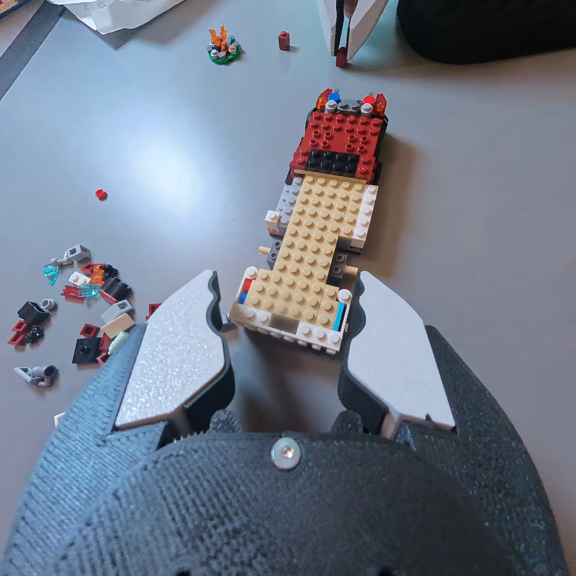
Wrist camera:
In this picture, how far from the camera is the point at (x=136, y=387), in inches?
2.6 inches.
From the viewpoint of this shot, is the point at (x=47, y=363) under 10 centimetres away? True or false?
False.
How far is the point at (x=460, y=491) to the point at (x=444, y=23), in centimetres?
30.7 centimetres.
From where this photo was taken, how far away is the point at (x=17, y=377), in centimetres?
16.1 centimetres.
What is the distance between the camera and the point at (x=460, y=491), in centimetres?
4.5 centimetres.
